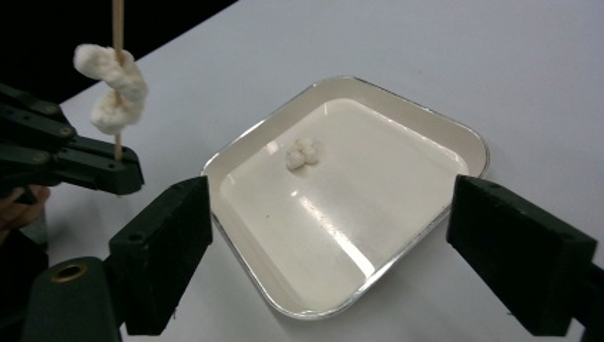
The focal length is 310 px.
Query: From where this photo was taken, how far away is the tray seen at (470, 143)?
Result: 18.0 cm
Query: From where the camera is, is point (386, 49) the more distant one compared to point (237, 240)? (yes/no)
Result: yes
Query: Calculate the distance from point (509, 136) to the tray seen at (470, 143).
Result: 3.4 cm
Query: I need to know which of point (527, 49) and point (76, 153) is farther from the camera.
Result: point (527, 49)
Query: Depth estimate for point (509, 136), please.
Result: 19.3 cm
